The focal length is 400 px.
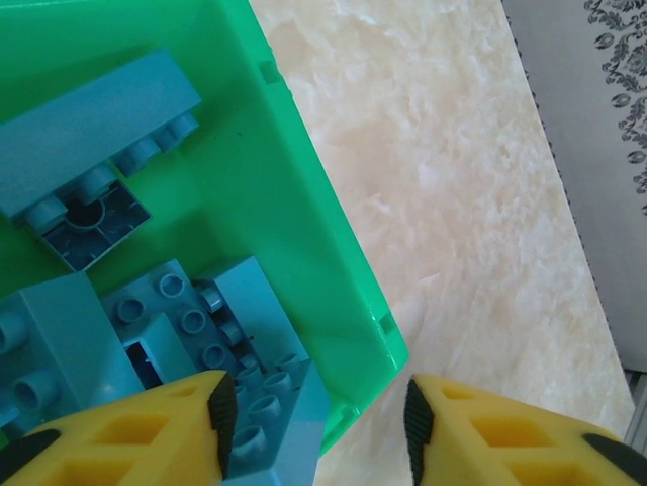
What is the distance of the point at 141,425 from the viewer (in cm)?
7.1

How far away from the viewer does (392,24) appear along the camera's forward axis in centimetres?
26.9

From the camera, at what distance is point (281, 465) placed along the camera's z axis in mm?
99

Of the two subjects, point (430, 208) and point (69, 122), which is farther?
point (430, 208)

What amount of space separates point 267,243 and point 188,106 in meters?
0.06

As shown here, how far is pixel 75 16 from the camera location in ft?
0.35

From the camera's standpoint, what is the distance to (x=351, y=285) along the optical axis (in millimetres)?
131

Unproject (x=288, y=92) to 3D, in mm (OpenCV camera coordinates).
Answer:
(-9, -47, 121)

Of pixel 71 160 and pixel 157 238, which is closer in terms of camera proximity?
pixel 71 160

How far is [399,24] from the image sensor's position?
0.895 feet

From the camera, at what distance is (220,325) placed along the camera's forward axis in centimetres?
15.5

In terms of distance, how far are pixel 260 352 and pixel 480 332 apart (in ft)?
0.67

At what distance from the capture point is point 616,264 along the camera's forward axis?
457 mm

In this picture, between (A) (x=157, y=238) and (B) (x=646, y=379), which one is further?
(B) (x=646, y=379)

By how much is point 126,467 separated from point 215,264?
0.12 metres

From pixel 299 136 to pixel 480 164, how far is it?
23.8 centimetres

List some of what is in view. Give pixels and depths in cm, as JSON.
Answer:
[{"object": "green bin", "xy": [313, 233], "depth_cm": 13.1}, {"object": "green container", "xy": [303, 203], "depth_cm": 12.7}]

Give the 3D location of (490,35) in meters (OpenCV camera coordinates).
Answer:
(0.150, -0.181, 0.340)
